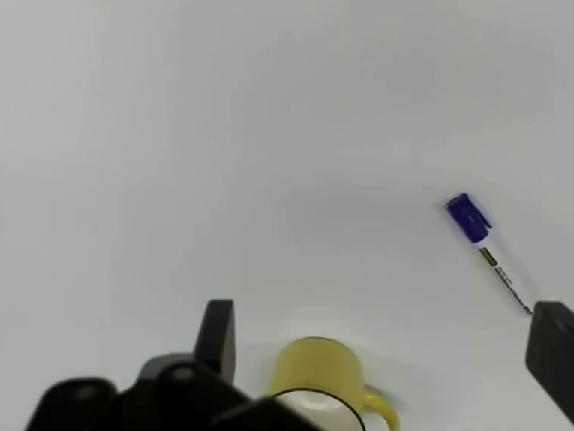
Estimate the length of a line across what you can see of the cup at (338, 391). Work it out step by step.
Real size ≈ 12.7 cm
Edge pixels: (280, 352), (397, 430)
Apparent size = √((397 - 280)² + (430 - 352)²) = 141 px
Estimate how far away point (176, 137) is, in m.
0.456
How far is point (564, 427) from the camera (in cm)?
52.1
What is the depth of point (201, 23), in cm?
41.4
